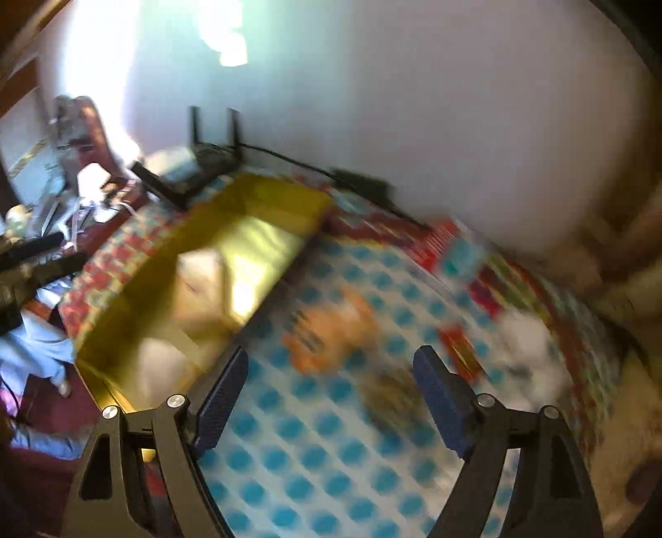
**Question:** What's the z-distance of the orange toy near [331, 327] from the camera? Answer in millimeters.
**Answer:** 202 millimeters

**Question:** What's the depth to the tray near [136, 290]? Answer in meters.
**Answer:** 0.232 meters

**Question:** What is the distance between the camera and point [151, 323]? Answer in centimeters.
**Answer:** 24.2 centimeters

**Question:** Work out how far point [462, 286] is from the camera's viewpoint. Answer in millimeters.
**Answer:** 276 millimeters

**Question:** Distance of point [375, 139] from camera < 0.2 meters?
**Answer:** no

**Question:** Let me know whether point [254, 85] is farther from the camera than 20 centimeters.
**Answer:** yes

